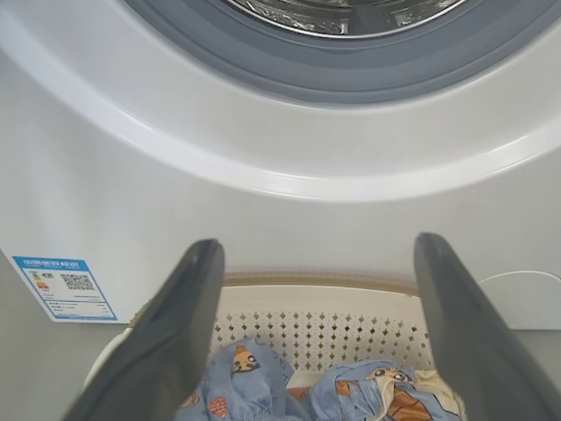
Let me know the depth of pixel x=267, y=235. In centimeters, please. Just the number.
41.0
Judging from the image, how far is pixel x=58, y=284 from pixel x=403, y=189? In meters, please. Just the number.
0.328
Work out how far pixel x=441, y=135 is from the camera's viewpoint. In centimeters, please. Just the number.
34.2
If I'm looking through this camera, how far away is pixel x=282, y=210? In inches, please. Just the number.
15.2
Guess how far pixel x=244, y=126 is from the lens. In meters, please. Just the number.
0.349
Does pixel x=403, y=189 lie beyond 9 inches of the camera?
Yes
